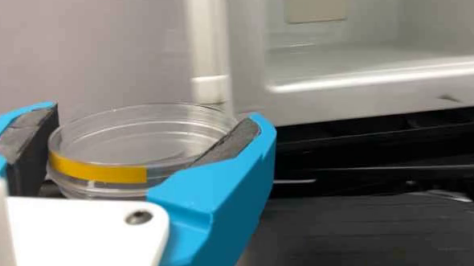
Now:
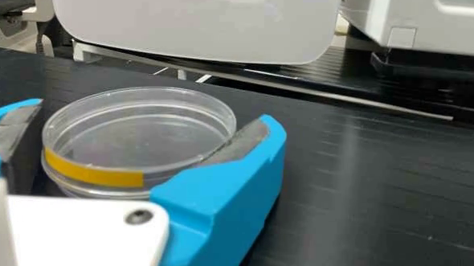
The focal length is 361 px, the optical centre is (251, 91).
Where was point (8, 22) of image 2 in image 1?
out of view
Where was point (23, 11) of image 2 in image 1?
out of view
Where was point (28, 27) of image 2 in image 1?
out of view
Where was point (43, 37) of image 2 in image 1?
out of view
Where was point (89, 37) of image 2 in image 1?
out of view
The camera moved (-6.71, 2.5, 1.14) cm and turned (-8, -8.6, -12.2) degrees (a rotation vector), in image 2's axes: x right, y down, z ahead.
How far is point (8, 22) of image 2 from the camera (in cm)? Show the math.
Match in image 1: out of view, so can't triangulate
Depth ~ 58.2 cm
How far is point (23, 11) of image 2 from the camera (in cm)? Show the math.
Match in image 1: out of view, so can't triangulate
Depth ~ 57.2 cm
